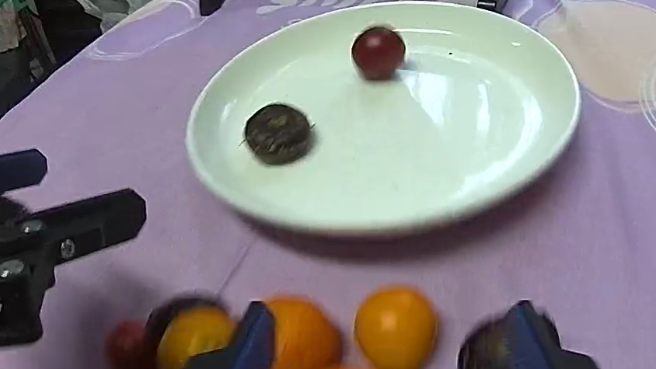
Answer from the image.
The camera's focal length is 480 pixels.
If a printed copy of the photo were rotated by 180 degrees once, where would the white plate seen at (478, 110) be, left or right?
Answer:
left
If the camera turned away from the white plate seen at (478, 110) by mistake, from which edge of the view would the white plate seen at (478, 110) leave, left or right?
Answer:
right
